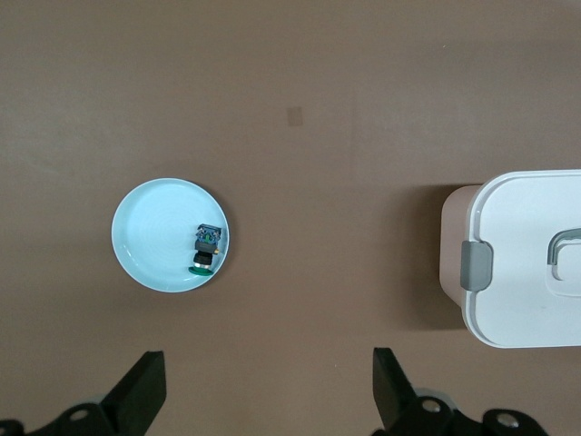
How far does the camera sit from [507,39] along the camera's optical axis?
0.56m

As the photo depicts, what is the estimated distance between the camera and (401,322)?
61.7 cm

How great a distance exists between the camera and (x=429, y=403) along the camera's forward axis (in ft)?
0.34

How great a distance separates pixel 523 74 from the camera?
22.45 inches

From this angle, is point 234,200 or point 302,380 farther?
point 302,380

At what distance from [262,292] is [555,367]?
55.5cm

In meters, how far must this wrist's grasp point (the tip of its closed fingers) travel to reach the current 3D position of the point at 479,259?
0.38

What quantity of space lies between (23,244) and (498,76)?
2.698 feet

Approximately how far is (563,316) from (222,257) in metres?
0.49

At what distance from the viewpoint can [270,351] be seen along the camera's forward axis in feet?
2.01

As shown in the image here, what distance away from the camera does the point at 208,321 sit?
0.60 m

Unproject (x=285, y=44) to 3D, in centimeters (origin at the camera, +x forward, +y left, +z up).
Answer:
(54.6, 1.2, 27.8)

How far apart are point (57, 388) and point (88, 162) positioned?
39.4 cm

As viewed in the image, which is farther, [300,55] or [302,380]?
[302,380]

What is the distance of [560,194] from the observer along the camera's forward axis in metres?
0.44

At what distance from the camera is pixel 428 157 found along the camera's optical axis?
58.1cm

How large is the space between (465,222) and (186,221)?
41.6 cm

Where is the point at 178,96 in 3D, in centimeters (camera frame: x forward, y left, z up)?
(54.9, 18.0, 19.6)

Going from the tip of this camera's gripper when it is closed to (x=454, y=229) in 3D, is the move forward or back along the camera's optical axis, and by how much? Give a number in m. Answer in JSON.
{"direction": "forward", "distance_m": 0.345}

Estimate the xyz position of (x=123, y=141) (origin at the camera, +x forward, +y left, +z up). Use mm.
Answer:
(554, 268, 128)

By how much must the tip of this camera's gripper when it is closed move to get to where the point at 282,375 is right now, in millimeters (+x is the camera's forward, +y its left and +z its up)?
(455, 8, -209)

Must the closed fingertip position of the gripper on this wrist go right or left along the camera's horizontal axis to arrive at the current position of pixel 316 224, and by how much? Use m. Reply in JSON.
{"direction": "right", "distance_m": 0.049}

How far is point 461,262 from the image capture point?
46.5 cm

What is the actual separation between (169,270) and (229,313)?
12.4cm

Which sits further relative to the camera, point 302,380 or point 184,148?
point 302,380
